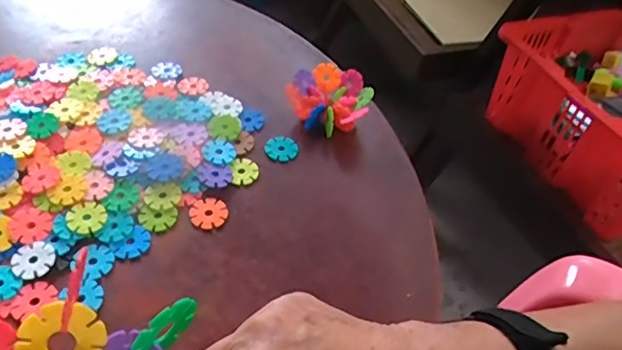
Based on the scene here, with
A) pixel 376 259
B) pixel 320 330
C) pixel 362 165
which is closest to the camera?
pixel 320 330

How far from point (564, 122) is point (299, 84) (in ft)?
1.34

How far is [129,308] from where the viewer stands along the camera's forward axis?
16.10 inches

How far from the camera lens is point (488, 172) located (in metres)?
0.90

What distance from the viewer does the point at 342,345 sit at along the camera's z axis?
0.25m

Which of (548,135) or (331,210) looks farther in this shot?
(548,135)

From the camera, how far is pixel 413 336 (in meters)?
0.27

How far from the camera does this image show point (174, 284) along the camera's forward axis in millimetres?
425

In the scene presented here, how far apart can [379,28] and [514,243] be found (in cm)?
48.5

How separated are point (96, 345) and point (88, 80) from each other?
12.98 inches

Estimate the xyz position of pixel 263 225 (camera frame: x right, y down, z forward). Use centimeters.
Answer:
(-4.1, 4.3, 46.0)

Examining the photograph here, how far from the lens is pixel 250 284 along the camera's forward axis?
426mm

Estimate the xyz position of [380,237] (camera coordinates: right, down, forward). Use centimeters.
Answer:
(5.9, 5.3, 46.1)

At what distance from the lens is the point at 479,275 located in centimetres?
103.3

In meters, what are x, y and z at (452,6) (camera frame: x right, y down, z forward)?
(0.265, -0.314, 1.012)

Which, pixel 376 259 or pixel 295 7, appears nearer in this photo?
pixel 376 259

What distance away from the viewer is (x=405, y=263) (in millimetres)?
451

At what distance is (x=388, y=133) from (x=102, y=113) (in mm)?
277

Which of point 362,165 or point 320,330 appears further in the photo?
point 362,165

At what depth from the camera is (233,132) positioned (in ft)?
1.71

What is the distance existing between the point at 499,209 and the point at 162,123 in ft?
1.99

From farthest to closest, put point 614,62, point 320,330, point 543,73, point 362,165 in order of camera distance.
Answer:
point 614,62 > point 543,73 > point 362,165 > point 320,330

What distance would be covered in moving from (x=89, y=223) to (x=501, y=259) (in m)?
0.76
